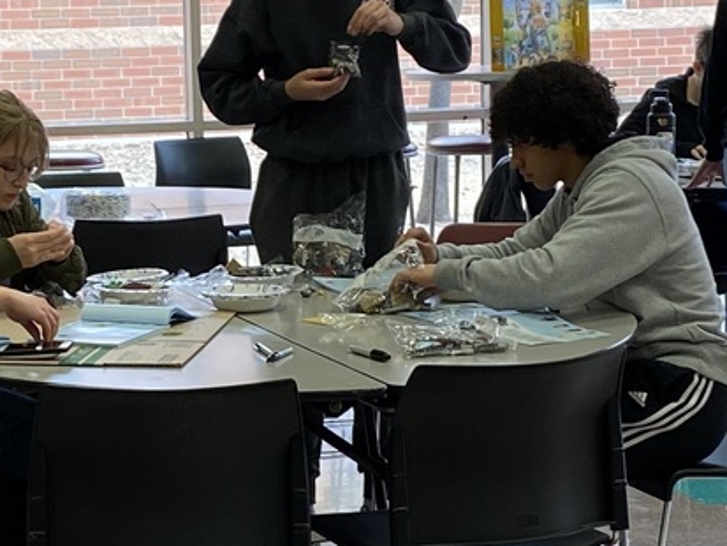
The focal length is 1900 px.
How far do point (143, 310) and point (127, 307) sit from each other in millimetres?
42

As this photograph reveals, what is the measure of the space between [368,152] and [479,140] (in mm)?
3996

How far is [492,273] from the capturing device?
3.81 metres

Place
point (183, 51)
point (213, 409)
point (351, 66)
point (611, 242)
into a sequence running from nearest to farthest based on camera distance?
point (213, 409) < point (611, 242) < point (351, 66) < point (183, 51)

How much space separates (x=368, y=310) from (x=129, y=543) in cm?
95

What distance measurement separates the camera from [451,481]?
3.25 metres

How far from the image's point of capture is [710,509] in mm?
5408

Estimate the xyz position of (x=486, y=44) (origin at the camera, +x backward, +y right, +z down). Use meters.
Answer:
(-9.44, 0.60, -1.12)

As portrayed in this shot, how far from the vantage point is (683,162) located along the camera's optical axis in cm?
707

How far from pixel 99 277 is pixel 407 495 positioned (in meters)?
1.24

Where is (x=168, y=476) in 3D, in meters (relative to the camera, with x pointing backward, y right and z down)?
(-3.07, -0.32, 0.33)

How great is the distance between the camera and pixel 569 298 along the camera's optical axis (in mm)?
3770

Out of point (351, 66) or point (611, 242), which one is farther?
point (351, 66)

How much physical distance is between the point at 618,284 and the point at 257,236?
1288 mm

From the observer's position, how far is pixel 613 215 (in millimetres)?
3750

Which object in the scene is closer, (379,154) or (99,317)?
(99,317)

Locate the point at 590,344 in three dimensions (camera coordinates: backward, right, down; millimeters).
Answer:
(-3556, 415, 132)

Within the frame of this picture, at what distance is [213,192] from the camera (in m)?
6.10

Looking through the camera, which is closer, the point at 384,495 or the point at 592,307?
the point at 592,307

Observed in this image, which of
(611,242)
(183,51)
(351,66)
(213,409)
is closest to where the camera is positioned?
(213,409)

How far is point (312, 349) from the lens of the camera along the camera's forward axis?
3.55 meters

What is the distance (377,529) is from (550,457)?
1.15 ft

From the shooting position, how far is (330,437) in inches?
161
